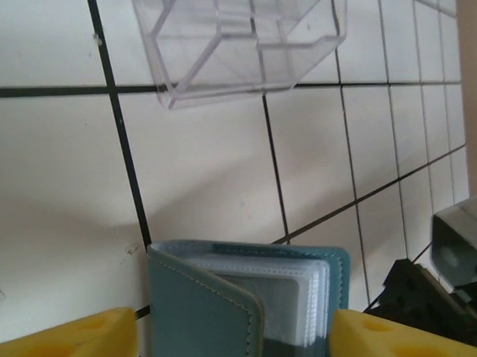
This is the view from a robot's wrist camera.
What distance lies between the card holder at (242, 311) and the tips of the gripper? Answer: 0.5 centimetres
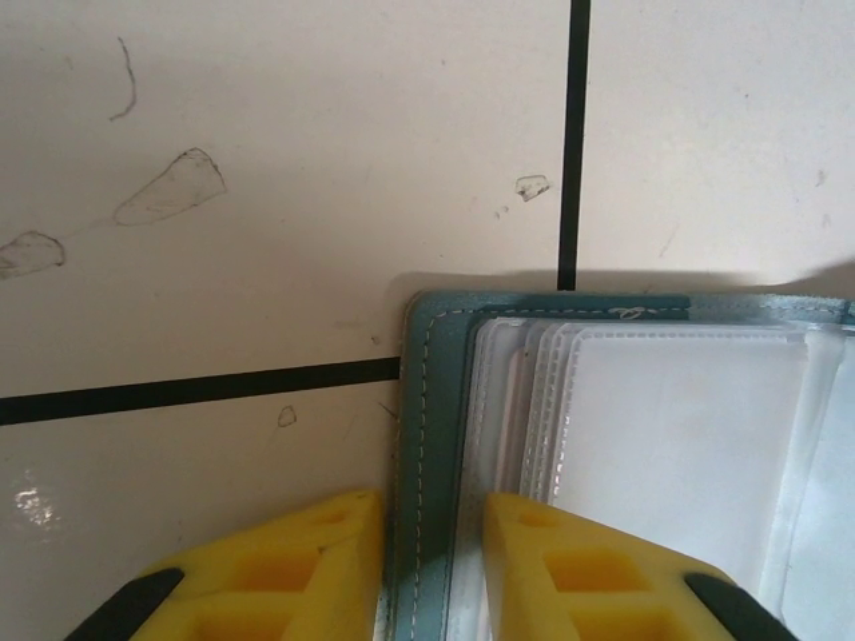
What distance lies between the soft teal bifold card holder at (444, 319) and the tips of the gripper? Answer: 3.5 centimetres
